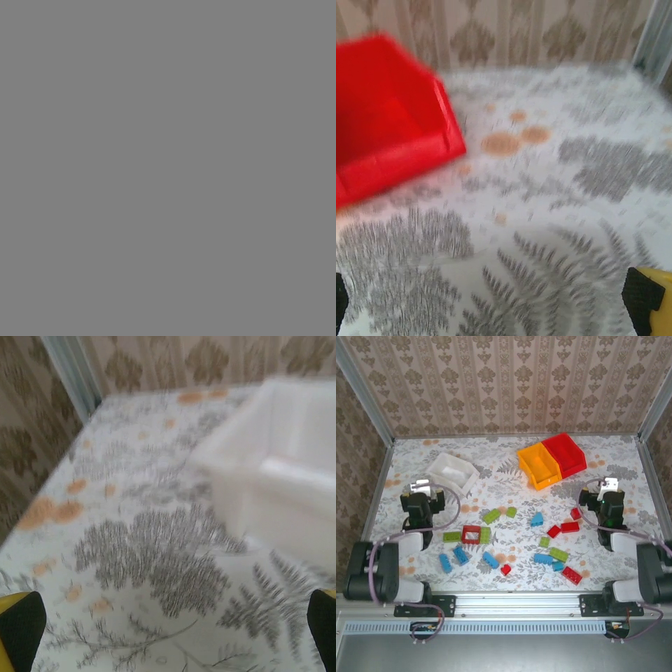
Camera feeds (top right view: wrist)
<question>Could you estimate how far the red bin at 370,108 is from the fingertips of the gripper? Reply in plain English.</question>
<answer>About 31.4 cm from the red bin at 370,108.</answer>
